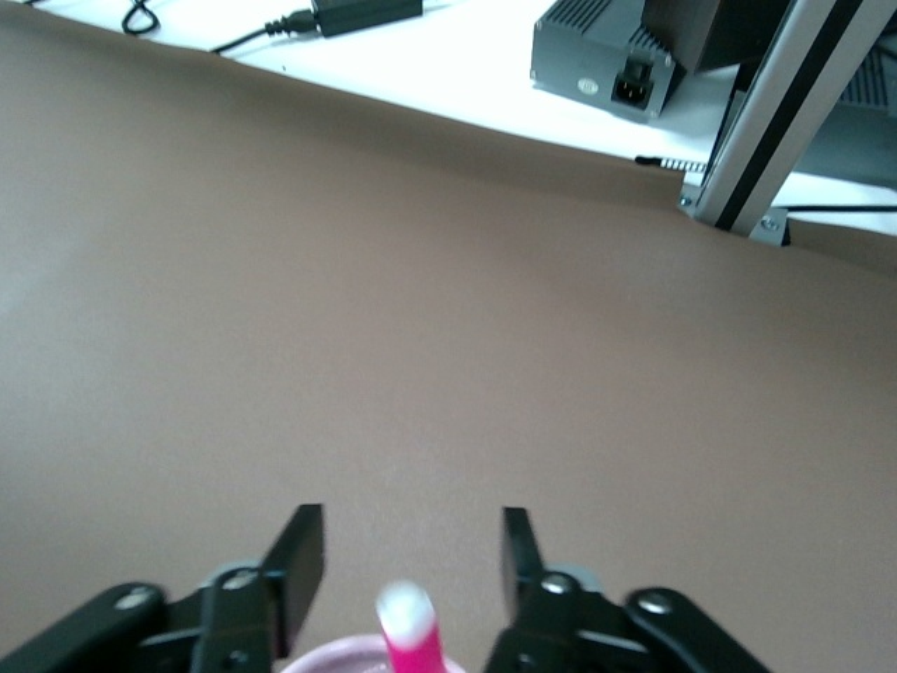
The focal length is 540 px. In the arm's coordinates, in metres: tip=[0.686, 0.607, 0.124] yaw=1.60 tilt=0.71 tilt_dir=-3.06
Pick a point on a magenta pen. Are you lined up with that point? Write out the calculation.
Magenta pen: pixel (408, 630)
Spot straight below the gripper: (442, 600)
Gap right in the picture ≈ -0.006 m
Gap up in the picture ≈ -0.023 m
Picture right, in the arm's axes = (cos(yaw), sin(yaw)) = (cos(1.60), sin(1.60)) = (-0.029, 1.000)
Picture up, in the arm's axes = (-sin(yaw), cos(yaw)) = (-1.000, -0.029)
Move = gap right · picture right + gap up · picture up = -0.006 · (-0.029, 1.000) + (-0.023) · (-1.000, -0.029) = (0.023, -0.005) m
Goal = tip + move = (0.686, 0.607) + (0.023, -0.005) = (0.709, 0.602) m
Distance to move = √(0.023² + (-0.005)²) = 0.024 m
Lined up (within 0.02 m)? 0.024 ≥ 0.02, so no
